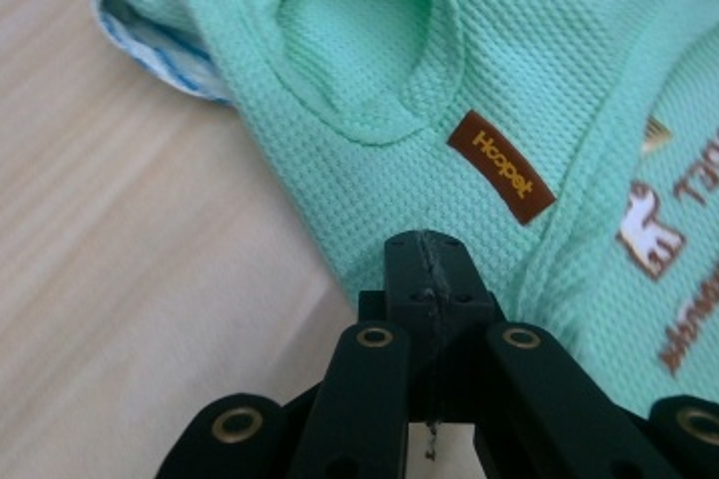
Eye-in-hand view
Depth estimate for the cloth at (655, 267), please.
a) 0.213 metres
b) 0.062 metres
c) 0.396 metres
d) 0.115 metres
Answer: d)
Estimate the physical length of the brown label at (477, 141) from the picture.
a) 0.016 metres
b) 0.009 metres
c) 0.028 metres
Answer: c)
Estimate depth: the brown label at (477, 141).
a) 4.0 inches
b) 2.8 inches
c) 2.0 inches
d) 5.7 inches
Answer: a)
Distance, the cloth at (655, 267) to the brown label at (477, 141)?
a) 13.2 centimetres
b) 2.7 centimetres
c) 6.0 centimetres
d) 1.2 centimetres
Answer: c)
